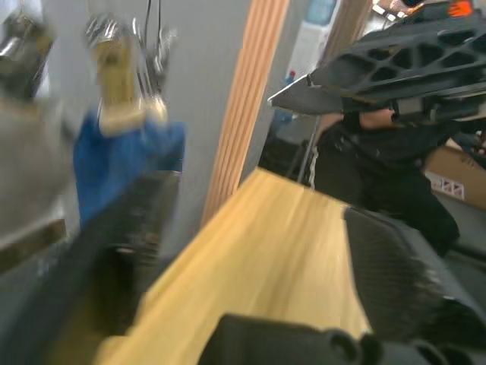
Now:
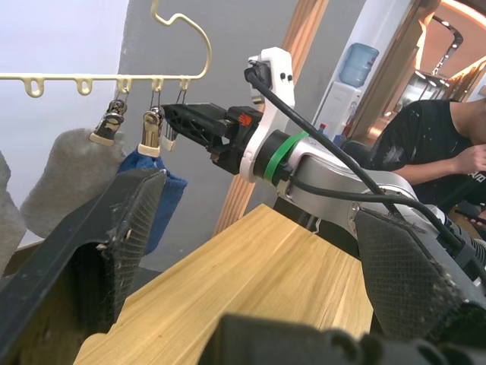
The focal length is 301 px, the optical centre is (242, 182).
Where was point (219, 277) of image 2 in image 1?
[227, 279]
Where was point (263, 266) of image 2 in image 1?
[278, 251]
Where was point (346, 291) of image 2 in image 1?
hidden
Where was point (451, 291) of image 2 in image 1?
on the gripper
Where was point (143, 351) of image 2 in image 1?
out of view
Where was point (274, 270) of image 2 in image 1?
[292, 253]
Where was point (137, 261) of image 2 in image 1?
on the gripper
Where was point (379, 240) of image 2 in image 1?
on the gripper
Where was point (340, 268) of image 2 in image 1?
hidden
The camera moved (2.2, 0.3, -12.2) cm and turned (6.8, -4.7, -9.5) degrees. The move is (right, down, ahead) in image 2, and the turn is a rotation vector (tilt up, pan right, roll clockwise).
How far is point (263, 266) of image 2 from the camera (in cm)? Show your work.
In image 1: (278, 251)
Lens distortion: small
Corrected for the turn = (278, 251) rotated by (-6.8, 4.7, 9.5) degrees = (289, 298)
Disparity in y = 298 − 266 = 32 px
Pixels from centre = 298 − 182 = 116 px
Depth = (focal length × move down − pixels from centre × move ahead) ÷ disparity = (301 × 0.3 − 116 × (-12.2)) ÷ 32 = (90.3 − (-1415.2)) ÷ 32 = 1505.5 ÷ 32 = 47.0 cm
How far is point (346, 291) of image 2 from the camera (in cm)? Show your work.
In image 1: hidden, so can't triangulate
Estimated depth ≈ 45.2 cm
